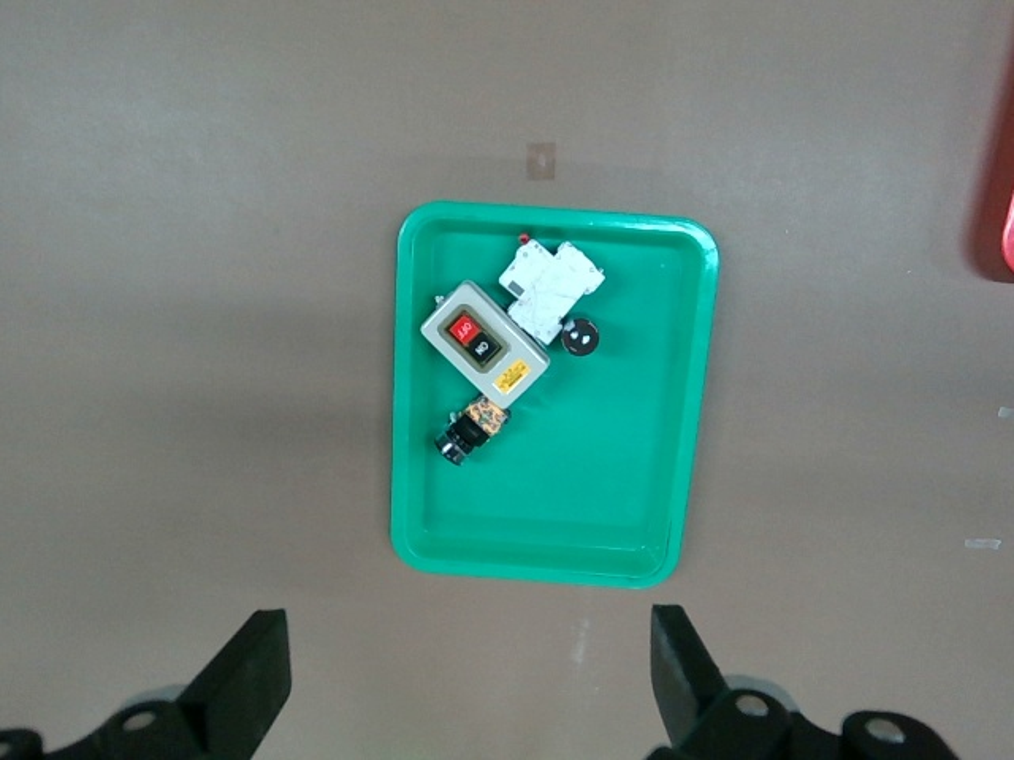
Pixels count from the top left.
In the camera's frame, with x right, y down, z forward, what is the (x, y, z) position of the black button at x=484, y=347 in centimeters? (-2.3, -3.2, 49.3)
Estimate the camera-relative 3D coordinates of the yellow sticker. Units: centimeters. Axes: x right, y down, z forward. (0.3, -1.1, 50.0)
